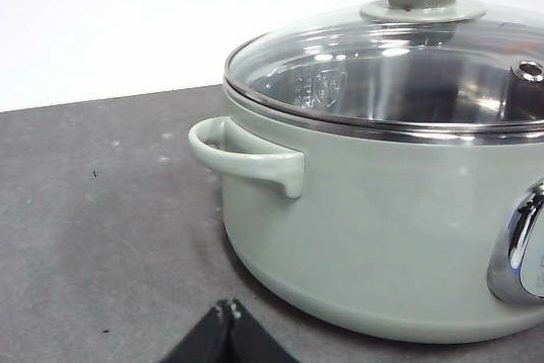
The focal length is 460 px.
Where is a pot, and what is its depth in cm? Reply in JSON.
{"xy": [376, 146], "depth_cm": 20.2}
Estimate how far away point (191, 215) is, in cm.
41.6
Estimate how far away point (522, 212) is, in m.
0.200
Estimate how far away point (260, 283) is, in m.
0.330
